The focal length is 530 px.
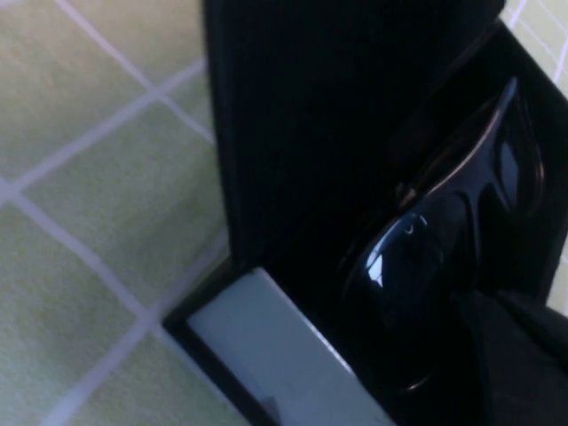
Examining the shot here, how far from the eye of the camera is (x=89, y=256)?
11.4cm

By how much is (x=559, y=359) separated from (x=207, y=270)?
7.5 centimetres

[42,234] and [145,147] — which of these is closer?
[42,234]

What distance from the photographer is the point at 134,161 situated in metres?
0.129

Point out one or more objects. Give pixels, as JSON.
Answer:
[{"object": "open glasses case", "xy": [293, 160]}]

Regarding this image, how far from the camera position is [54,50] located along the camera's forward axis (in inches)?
5.16

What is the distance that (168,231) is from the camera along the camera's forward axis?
0.126 metres

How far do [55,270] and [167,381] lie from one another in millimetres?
32

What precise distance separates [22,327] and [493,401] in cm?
8.3

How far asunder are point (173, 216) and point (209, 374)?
38 millimetres

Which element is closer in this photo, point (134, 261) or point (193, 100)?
point (134, 261)

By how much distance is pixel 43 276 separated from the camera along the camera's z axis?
4.21 inches

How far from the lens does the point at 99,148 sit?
126 mm

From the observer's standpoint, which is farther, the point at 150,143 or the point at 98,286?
the point at 150,143

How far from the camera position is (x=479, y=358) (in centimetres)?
9.0

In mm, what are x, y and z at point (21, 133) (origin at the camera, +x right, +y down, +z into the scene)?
(-56, -19, 118)

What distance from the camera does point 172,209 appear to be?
12.9 centimetres

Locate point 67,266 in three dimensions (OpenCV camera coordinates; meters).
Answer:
(-0.044, 0.010, 0.110)
